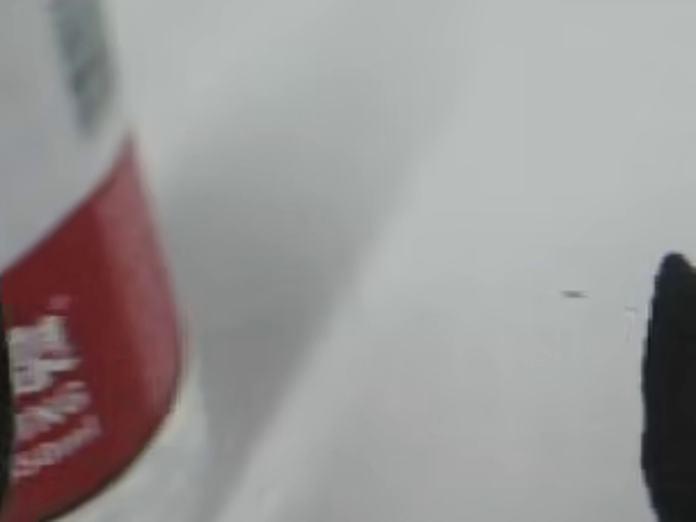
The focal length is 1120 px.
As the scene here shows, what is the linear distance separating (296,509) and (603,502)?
0.056 m

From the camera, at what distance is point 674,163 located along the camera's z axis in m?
0.275

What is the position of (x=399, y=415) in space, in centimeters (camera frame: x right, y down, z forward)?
(1.0, 3.1, 23.1)

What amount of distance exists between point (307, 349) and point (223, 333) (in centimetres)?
2.0

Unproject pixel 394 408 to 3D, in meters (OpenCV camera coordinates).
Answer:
(0.009, 0.029, 0.233)

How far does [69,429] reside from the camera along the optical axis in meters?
0.178

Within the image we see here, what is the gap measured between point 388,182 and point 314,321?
0.048m

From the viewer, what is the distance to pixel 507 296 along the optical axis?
25.0 centimetres

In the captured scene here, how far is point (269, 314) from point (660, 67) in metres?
0.131

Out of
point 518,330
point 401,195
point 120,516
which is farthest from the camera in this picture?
point 401,195

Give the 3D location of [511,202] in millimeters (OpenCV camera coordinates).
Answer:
(39, -14, 271)

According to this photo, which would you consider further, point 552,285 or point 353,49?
point 353,49

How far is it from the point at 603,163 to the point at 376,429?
0.094 m

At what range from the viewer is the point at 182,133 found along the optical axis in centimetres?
30.6

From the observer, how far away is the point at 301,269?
26.4 centimetres

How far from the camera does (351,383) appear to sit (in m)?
0.238

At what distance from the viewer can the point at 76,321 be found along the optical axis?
6.73 inches

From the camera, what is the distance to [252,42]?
334mm

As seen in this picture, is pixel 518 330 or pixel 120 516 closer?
pixel 120 516

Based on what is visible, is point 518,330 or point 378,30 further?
point 378,30

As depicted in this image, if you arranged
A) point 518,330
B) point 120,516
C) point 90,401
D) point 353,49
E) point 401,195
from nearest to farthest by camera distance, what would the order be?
1. point 90,401
2. point 120,516
3. point 518,330
4. point 401,195
5. point 353,49

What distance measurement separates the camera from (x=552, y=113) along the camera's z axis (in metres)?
0.295

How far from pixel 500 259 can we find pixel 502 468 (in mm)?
55
